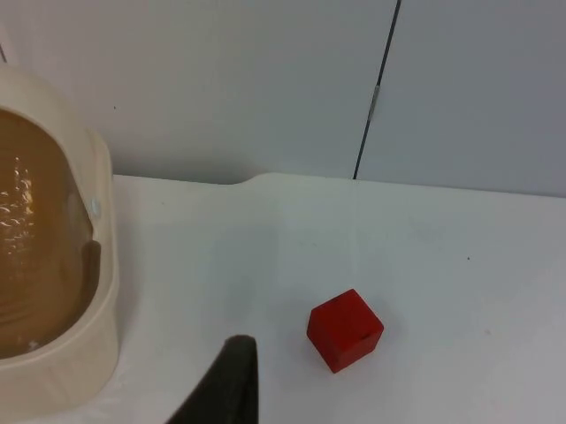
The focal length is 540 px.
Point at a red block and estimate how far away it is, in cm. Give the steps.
Pixel: (345, 330)
Edges: (325, 302), (363, 356)
Apparent size = √((363 - 325)² + (356 - 302)²) = 66 px
Real size ≈ 6.5 cm
Distance = focal length × real size / apparent size = 540 × 6.5 / 66 = 53.2 cm
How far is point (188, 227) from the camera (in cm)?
63.6
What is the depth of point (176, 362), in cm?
52.2
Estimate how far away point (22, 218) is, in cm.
37.6
